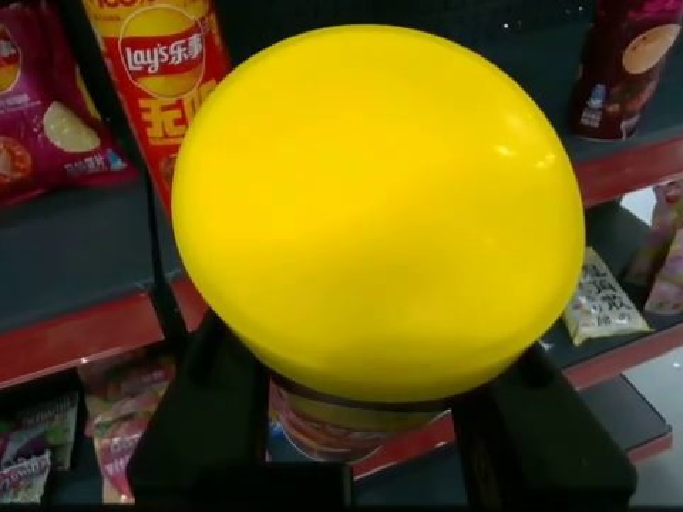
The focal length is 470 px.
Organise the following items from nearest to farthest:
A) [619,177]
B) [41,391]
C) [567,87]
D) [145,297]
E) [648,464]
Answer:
[145,297] → [619,177] → [567,87] → [41,391] → [648,464]

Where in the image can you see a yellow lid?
(377,214)

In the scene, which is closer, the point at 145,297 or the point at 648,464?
the point at 145,297

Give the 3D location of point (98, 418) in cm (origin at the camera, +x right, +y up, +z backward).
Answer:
(-35.6, -24.0, -65.3)

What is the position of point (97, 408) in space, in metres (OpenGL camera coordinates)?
(-0.369, -0.232, -0.673)

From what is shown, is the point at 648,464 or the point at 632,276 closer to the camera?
the point at 632,276

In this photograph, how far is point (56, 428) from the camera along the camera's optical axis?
65.0 cm

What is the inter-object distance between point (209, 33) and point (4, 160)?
0.271 meters

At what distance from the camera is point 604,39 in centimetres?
40.8

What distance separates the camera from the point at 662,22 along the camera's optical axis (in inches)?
15.06

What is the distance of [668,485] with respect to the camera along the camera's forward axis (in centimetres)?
103.9

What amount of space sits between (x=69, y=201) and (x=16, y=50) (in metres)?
0.138

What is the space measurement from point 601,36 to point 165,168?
1.256ft

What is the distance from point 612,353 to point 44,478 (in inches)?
33.64

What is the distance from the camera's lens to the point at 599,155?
396mm

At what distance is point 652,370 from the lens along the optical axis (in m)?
1.234

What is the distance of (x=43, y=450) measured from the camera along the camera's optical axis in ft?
2.068

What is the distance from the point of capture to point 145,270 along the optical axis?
33.5 cm
